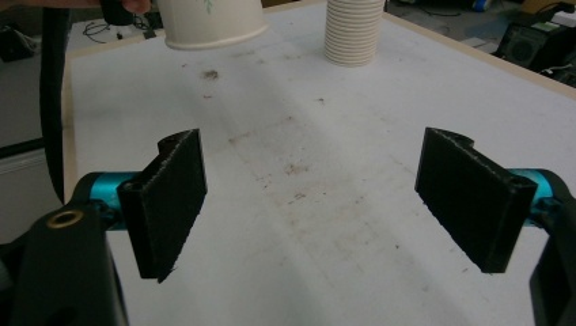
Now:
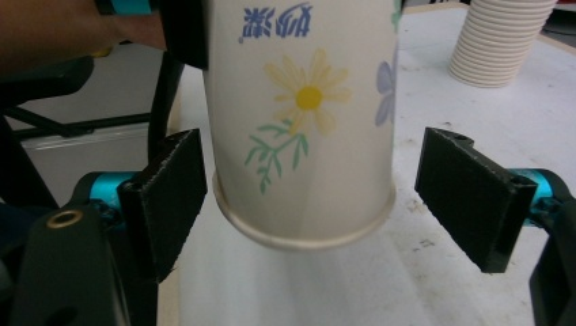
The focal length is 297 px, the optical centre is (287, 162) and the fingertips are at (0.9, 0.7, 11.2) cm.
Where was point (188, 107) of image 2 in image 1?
[80, 103]
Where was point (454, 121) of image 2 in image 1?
[326, 97]
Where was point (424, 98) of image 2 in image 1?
[303, 81]
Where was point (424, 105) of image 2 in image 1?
[303, 86]
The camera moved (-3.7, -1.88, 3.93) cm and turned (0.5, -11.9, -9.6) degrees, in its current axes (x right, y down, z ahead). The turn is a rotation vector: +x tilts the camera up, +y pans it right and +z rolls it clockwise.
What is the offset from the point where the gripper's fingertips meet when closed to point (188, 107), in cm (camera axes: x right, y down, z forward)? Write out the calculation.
In image 1: (80, 103)
Lens distortion: too large to triangulate
Depth by eye ≈ 32.9 cm
Right of the camera = (x − centre x) × depth ÷ focal length = (188 − 287) × 32.9 ÷ 297 = -11.0 cm
Down from the camera = (y − centre y) × depth ÷ focal length = (107 − 162) × 32.9 ÷ 297 = -6.1 cm
Offset = (right, down, depth) − fingertips = (-11.0, -6.1, 32.9) − (0.9, 0.7, 11.2) = (-11.9, -6.8, 21.7) cm
Between the fingers? no
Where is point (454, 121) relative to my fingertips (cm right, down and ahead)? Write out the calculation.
In image 1: (326, 97)
Lens distortion: small
With the camera's turn undone = (326, 97) rotated by (-0.5, 11.9, 9.6) degrees = (402, 109)
Shift in x = 402 − 454 = -52 px
Pixels from centre = 402 − 287 = 115 px
Depth = (focal length × move right − pixels from centre × move ahead) ÷ shift = (297 × (-3.7) − 115 × 3.93) ÷ (-52) = (-1098.9 − 451.95) ÷ (-52) = -1550.85 ÷ (-52) = 29.8 cm
Right of the camera ≈ 16.9 cm
Down from the camera ≈ -4.2 cm
Offset = (right, down, depth) − fingertips = (16.9, -4.2, 29.8) − (0.9, 0.7, 11.2) = (16.0, -4.9, 18.6) cm
Between the fingers? no
